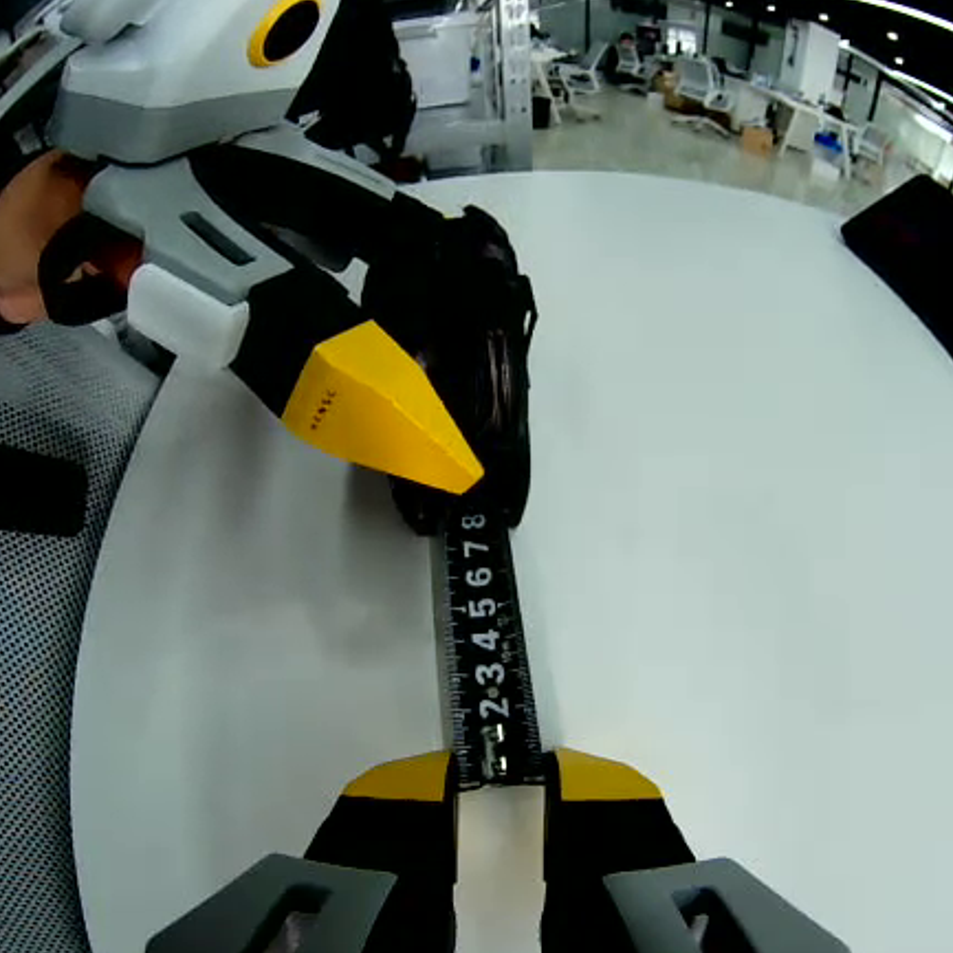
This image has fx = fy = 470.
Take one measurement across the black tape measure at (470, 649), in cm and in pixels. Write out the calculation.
Real span ≈ 2.2 cm
Edge pixels: (442, 653), (524, 642)
Span in the image = √((524 - 442)² + (653 - 642)²) = 83 px
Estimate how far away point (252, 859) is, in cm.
10.9
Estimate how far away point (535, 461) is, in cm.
18.2
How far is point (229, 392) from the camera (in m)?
0.219
